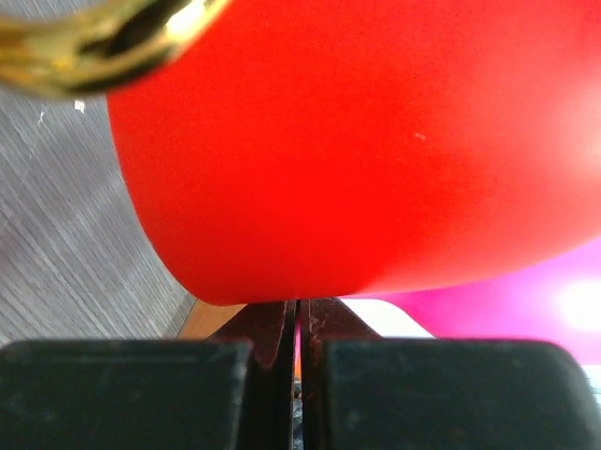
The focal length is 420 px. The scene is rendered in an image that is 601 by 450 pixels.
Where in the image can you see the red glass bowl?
(396, 116)

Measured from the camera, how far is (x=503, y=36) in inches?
2.43

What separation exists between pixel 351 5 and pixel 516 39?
25 mm

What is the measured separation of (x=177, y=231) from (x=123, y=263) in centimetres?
15.9

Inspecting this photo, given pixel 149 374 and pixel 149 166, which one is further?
pixel 149 166

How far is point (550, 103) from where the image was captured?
0.216 ft

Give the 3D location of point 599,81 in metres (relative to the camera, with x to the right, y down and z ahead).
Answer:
(0.047, -0.023, 0.065)

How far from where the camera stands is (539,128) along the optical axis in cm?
6.7

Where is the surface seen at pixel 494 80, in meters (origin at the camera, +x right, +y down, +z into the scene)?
(0.030, -0.022, 0.064)

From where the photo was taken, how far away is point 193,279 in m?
0.089

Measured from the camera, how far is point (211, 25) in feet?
0.207

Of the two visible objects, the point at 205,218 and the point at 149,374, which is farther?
the point at 205,218

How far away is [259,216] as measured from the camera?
76 millimetres

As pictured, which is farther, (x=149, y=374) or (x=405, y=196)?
(x=405, y=196)

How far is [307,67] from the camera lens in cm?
6.4

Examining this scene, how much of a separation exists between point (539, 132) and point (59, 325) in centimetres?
19.0

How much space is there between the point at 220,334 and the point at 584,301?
0.514ft

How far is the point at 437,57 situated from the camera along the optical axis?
0.062 metres
